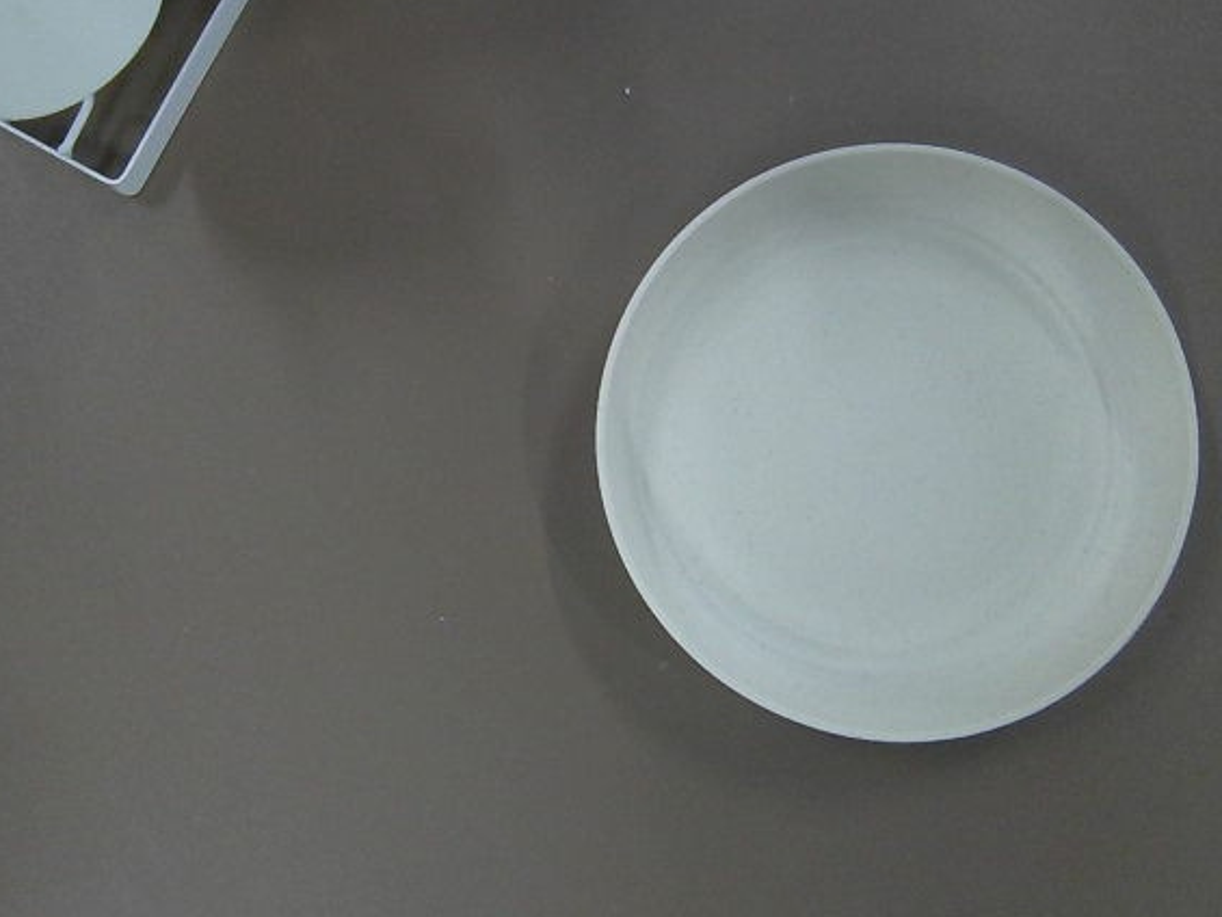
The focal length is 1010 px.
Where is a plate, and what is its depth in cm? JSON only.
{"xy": [898, 418], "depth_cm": 36.0}
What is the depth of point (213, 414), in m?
0.37
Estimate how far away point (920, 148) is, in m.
0.34
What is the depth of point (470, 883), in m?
0.36
